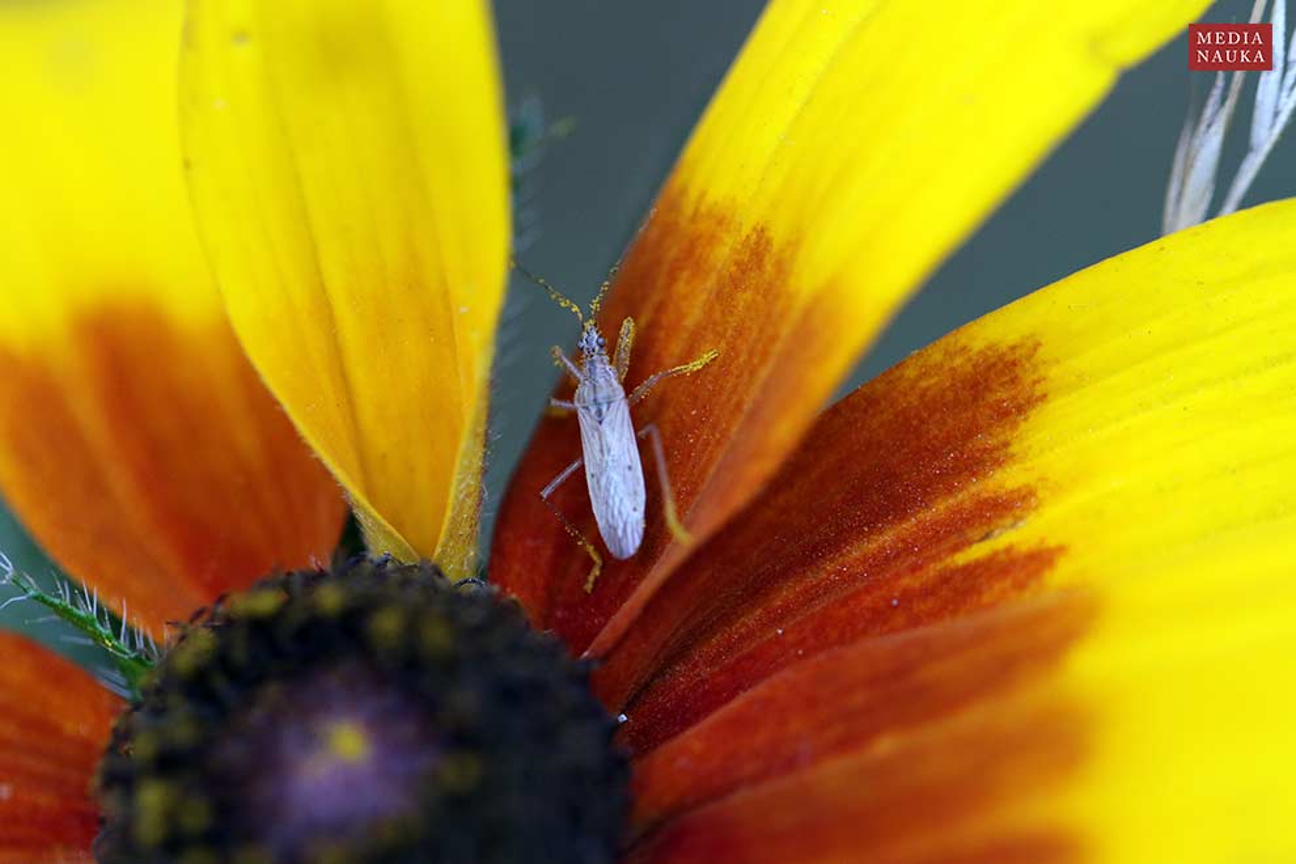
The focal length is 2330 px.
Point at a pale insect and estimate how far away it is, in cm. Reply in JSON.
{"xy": [610, 435], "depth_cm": 8.9}
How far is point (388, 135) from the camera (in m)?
0.08
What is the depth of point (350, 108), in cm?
8.2
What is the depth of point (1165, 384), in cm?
7.6
